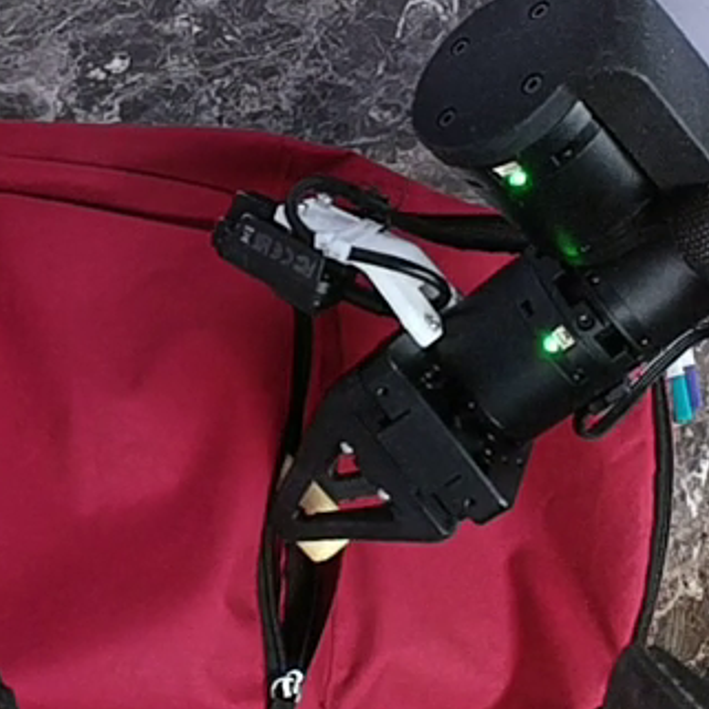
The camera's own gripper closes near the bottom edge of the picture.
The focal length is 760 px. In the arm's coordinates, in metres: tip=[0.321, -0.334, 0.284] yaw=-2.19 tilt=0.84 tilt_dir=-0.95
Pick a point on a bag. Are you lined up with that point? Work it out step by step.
Bag: pixel (38, 405)
Where the gripper would land if lowered straight down: (142, 621)
Error right in the image ~ -0.044 m
Error up in the image ~ 0.086 m
Image right, in the arm's axes = (cos(yaw), sin(yaw)) = (cos(-2.19), sin(-2.19)) = (-0.580, -0.814)
Image up, in the arm's axes = (-sin(yaw), cos(yaw)) = (0.814, -0.580)
Move = error right * image right + error up * image up = -0.044 * (-0.580, -0.814) + 0.086 * (0.814, -0.580) = (0.096, -0.014) m
New position = tip + move = (0.321, -0.334) + (0.096, -0.014) = (0.417, -0.348) m
Length of the move = sqrt(0.096**2 + (-0.014)**2) = 0.097 m
Lined up (within 0.02 m)? 0.097 >= 0.02, so no
